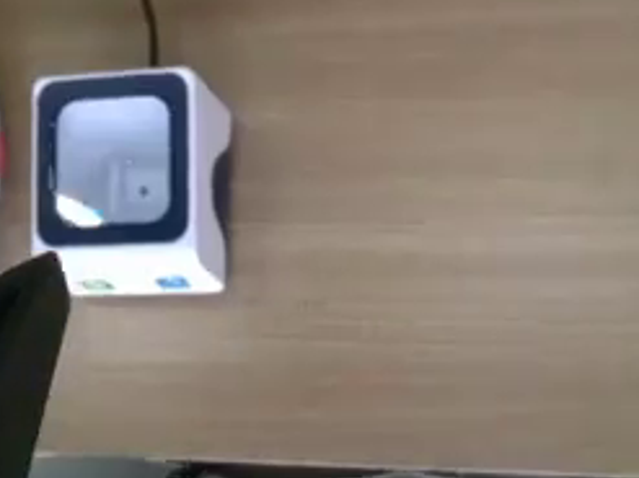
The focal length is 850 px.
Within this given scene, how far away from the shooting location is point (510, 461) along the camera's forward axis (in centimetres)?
42.3

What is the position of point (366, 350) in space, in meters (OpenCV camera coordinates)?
(0.025, 0.060, 0.449)

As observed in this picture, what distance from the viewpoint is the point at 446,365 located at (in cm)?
44.1

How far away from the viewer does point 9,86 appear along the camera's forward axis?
52.8 cm

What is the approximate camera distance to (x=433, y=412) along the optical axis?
43.5 cm

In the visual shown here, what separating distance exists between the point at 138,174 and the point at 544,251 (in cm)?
22.1

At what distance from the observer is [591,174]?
458 mm

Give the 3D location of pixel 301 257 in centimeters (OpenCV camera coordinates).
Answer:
(-0.9, 1.1, 46.8)

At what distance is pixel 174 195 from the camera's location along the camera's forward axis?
44.4 centimetres

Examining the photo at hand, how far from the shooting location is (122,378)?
0.46 m

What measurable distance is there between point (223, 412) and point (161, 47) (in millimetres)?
221

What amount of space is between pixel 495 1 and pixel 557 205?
0.411 feet

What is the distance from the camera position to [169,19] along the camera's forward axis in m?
0.52

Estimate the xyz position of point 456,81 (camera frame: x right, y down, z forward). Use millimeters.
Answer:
(77, -87, 483)

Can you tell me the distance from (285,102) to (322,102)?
2.1cm

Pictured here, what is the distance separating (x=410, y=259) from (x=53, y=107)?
0.21 meters

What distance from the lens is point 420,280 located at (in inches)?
17.91

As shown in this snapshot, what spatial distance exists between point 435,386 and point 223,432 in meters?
0.12
